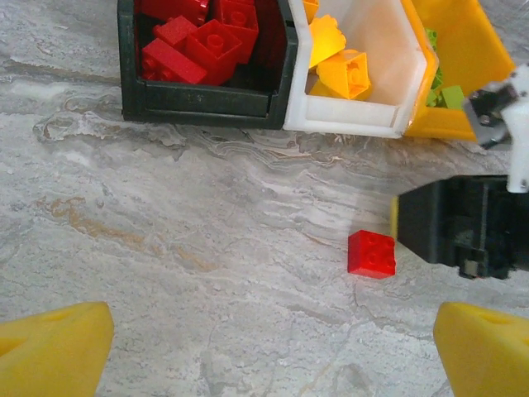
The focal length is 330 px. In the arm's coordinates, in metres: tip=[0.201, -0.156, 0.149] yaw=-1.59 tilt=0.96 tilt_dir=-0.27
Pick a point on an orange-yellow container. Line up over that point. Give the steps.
Orange-yellow container: at (474, 59)
Where the gripper would land: (203, 343)
Error right in the picture: about 0.261 m
Error up in the picture: about 0.285 m
Picture right, in the arm's axes = (cos(yaw), sin(yaw)) = (cos(-1.59), sin(-1.59)) = (-0.019, -1.000)
Picture up, in the arm's axes = (-sin(yaw), cos(yaw)) = (1.000, -0.019)
Move = error right * picture right + error up * picture up = 0.261 * (-0.019, -1.000) + 0.285 * (1.000, -0.019) = (0.280, -0.266) m
Target = tip + move = (0.201, -0.156) + (0.280, -0.266) = (0.481, -0.422) m
Distance to move = sqrt(0.280^2 + (-0.266)^2) = 0.386 m
Lined up already (within 0.02 m)? 0.386 >= 0.02, so no
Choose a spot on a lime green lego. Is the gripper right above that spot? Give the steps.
Lime green lego: at (452, 97)
Where the gripper would land: (203, 343)
Error right in the picture: about 0.238 m
Error up in the picture: about 0.245 m
Picture right, in the arm's axes = (cos(yaw), sin(yaw)) = (cos(-1.59), sin(-1.59)) = (-0.019, -1.000)
Picture up, in the arm's axes = (-sin(yaw), cos(yaw)) = (1.000, -0.019)
Move = error right * picture right + error up * picture up = 0.238 * (-0.019, -1.000) + 0.245 * (1.000, -0.019) = (0.240, -0.243) m
Target = tip + move = (0.201, -0.156) + (0.240, -0.243) = (0.441, -0.399) m
Distance to move = sqrt(0.240^2 + (-0.243)^2) = 0.342 m
Lined up (within 0.02 m)? 0.342 >= 0.02, so no
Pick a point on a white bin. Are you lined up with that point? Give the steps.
White bin: at (375, 26)
Where the gripper would land: (203, 343)
Error right in the picture: about 0.136 m
Error up in the picture: about 0.291 m
Picture right, in the arm's axes = (cos(yaw), sin(yaw)) = (cos(-1.59), sin(-1.59)) = (-0.019, -1.000)
Picture up, in the arm's axes = (-sin(yaw), cos(yaw)) = (1.000, -0.019)
Move = error right * picture right + error up * picture up = 0.136 * (-0.019, -1.000) + 0.291 * (1.000, -0.019) = (0.288, -0.142) m
Target = tip + move = (0.201, -0.156) + (0.288, -0.142) = (0.489, -0.298) m
Distance to move = sqrt(0.288^2 + (-0.142)^2) = 0.321 m
Lined up (within 0.02 m)? 0.321 >= 0.02, so no
